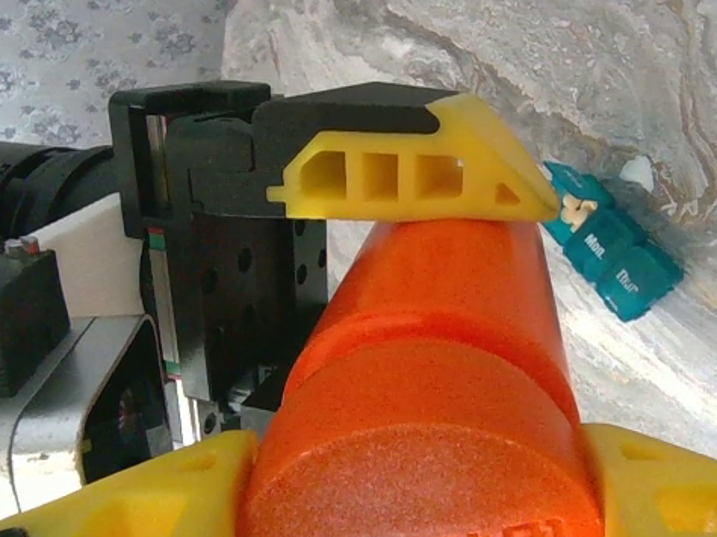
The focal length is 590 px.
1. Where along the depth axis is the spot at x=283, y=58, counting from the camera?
0.594 m
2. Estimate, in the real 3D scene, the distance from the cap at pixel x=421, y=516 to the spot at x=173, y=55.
0.754 m
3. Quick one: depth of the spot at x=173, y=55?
0.728 m
